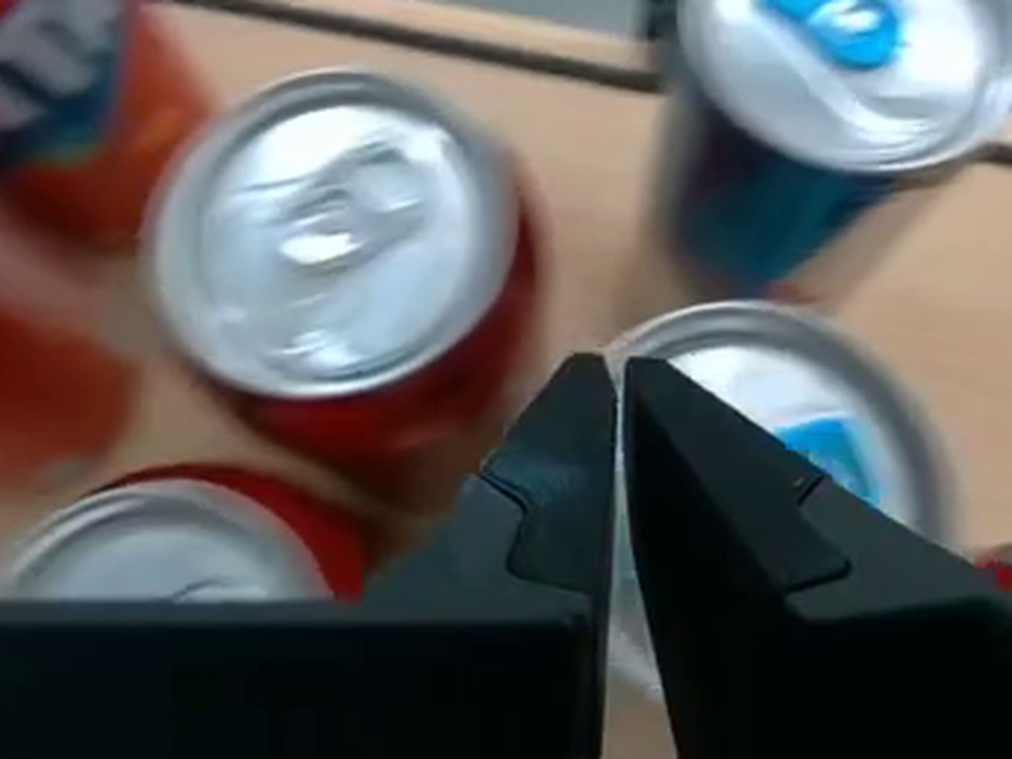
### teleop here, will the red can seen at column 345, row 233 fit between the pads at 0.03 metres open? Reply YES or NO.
NO.

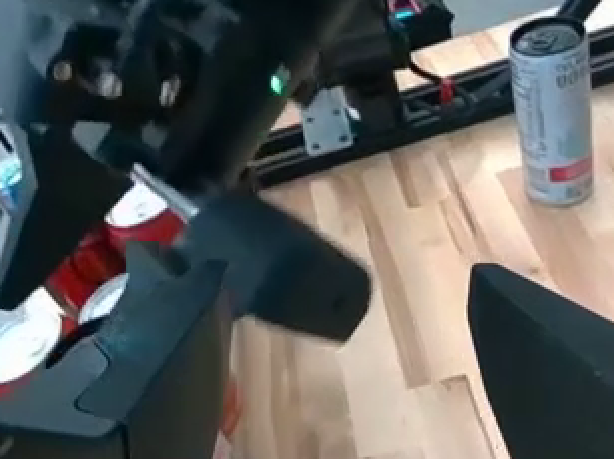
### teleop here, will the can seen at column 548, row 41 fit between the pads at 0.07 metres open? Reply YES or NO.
YES.

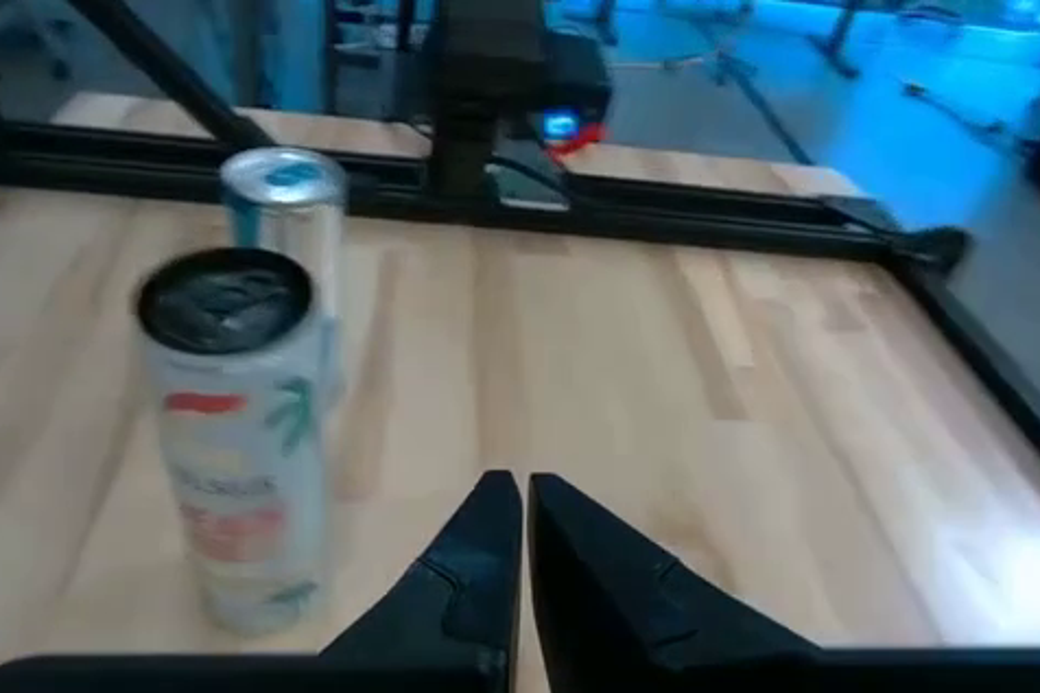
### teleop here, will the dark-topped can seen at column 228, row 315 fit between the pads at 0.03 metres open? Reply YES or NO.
NO.

